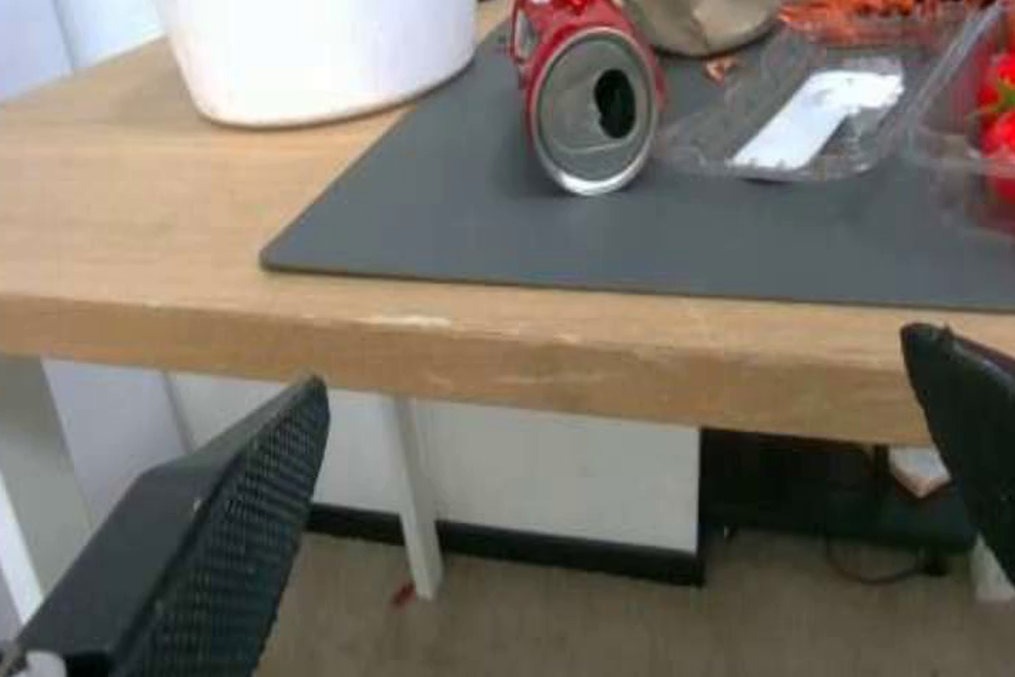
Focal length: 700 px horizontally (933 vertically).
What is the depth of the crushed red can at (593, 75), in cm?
28.0
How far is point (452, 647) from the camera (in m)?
1.10
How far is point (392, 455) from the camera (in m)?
1.13
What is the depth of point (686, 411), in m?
0.22
